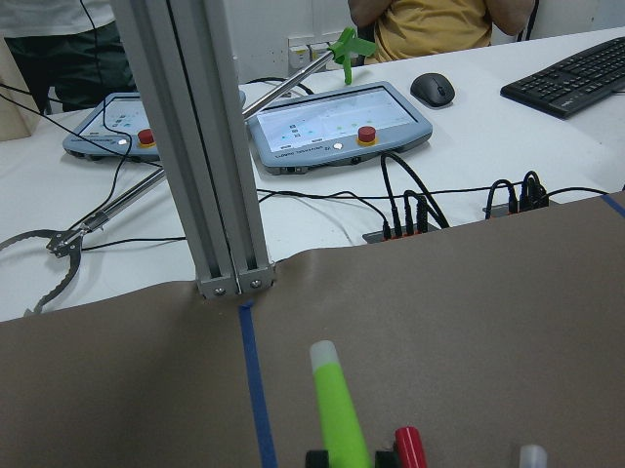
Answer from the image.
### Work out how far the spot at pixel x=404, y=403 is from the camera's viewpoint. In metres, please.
Close to 0.325 metres.

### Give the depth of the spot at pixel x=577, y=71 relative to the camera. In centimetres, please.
Roughly 94.2 centimetres.

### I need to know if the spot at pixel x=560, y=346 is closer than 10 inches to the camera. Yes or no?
no

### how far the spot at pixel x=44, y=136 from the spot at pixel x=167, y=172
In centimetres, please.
My estimate is 72.1 centimetres.

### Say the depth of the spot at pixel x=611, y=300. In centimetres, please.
Roughly 38.2 centimetres from the viewpoint.

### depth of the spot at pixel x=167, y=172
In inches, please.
It's about 12.6 inches away.

